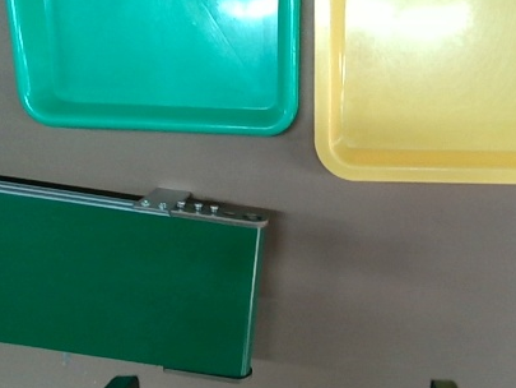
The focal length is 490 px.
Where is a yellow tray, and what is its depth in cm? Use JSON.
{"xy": [478, 26], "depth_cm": 42.6}
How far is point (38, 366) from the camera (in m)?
0.554
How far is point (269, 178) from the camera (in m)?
0.477
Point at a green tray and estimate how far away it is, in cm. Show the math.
Pixel: (156, 12)
Edges: (10, 19), (297, 19)
Size in pixels = 297 - 10 = 287 px
Physical size ≈ 25.0 cm
Distance from the camera = focal length * physical size / size in pixels = 490 * 25.0 / 287 = 42.7 cm
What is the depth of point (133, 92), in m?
0.459
